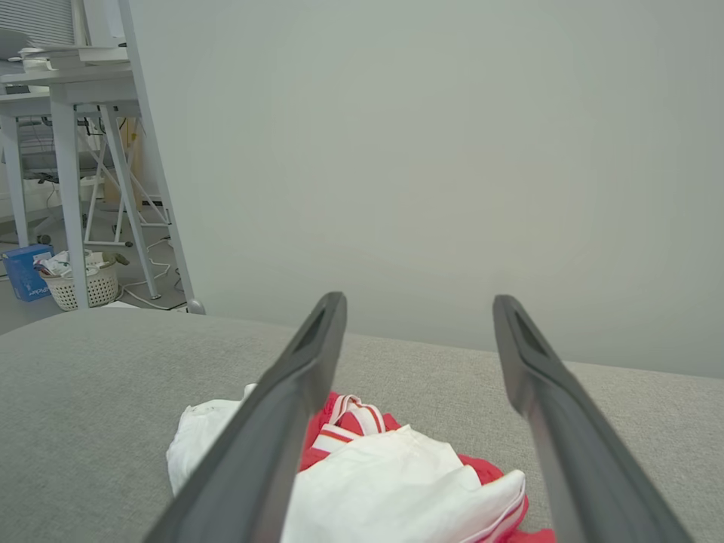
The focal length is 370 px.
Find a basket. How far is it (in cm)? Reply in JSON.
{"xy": [103, 281], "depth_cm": 136.9}
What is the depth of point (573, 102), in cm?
50.0
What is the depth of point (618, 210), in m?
0.532
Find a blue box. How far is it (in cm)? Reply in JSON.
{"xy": [30, 287], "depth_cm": 141.1}
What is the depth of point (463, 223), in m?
0.603
